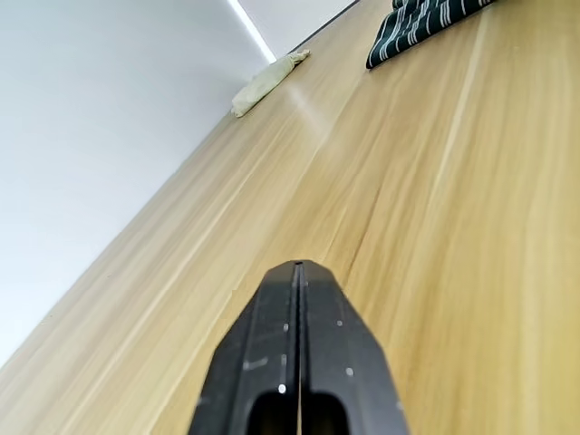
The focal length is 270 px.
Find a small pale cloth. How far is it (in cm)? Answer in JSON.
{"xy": [268, 79], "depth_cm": 66.0}
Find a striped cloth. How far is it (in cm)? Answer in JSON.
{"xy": [413, 20], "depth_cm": 31.6}
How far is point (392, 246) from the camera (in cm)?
15.1
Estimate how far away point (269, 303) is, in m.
0.07
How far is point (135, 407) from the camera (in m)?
0.20
